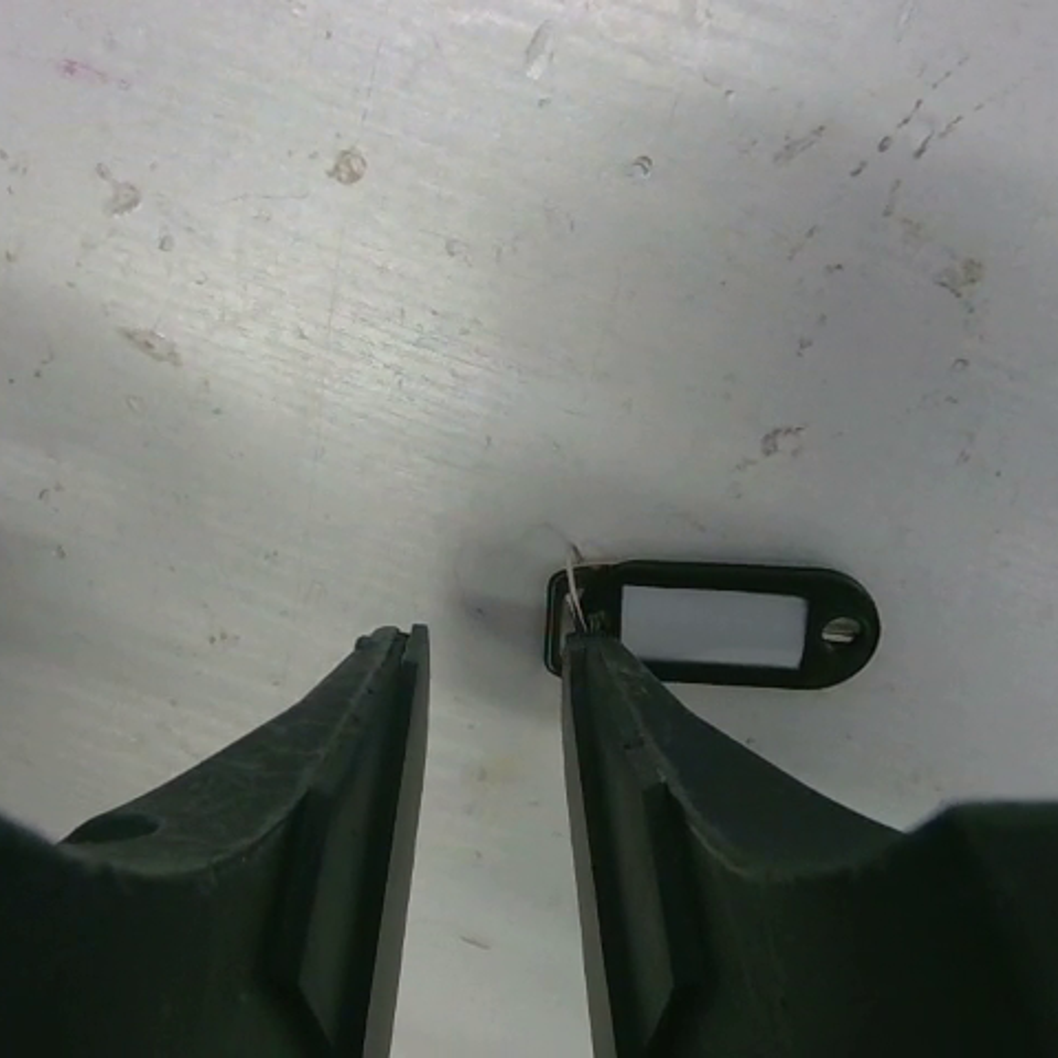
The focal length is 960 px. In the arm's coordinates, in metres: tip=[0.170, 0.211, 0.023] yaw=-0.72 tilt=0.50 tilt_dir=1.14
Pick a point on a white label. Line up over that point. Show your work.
White label: at (719, 624)
Spot straight below the gripper: (509, 594)
Error right in the picture ~ 0.037 m
Error up in the picture ~ -0.002 m
Picture right, in the arm's axes = (cos(yaw), sin(yaw)) = (cos(-0.72), sin(-0.72)) = (0.752, -0.659)
Picture up, in the arm's axes = (-sin(yaw), cos(yaw)) = (0.659, 0.752)
Move = error right * picture right + error up * picture up = 0.037 * (0.752, -0.659) + (-0.002) * (0.659, 0.752) = (0.027, -0.026) m
Target = tip + move = (0.170, 0.211) + (0.027, -0.026) = (0.197, 0.185) m
Length of the move = sqrt(0.027**2 + (-0.026)**2) = 0.037 m
Lined up before the move (within 0.02 m)? 0.037 >= 0.02, so no
